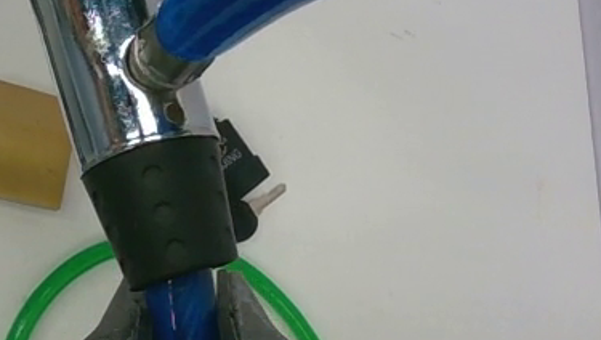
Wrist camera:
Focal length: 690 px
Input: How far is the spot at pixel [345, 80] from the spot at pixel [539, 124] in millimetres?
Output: 231 millimeters
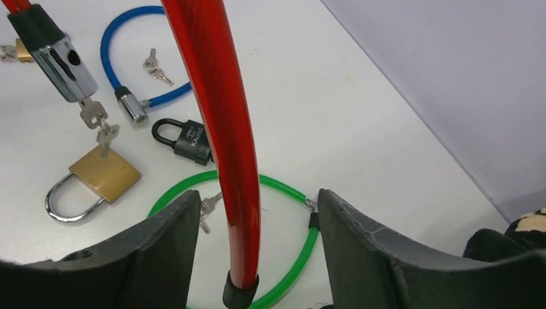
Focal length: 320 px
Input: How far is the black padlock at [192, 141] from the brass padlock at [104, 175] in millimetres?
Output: 114 millimeters
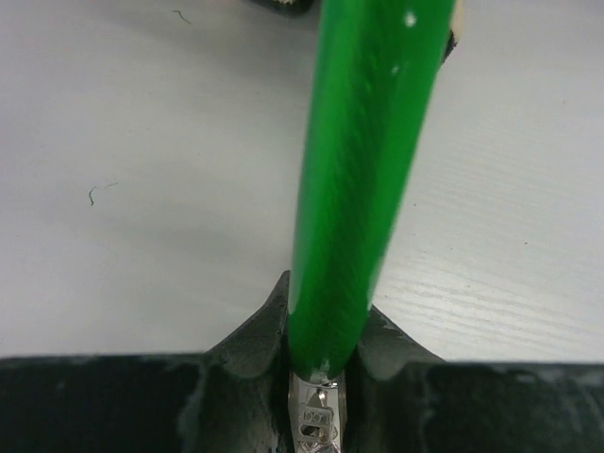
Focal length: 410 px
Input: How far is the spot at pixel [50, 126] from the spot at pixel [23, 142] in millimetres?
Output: 17 millimeters
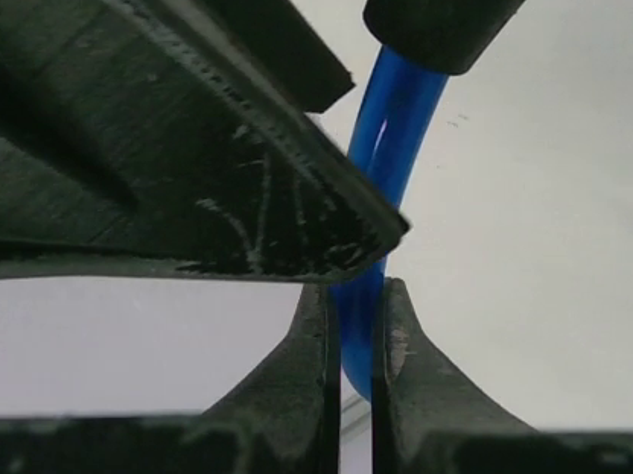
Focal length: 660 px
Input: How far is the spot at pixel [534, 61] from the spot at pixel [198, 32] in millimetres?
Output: 304 millimeters
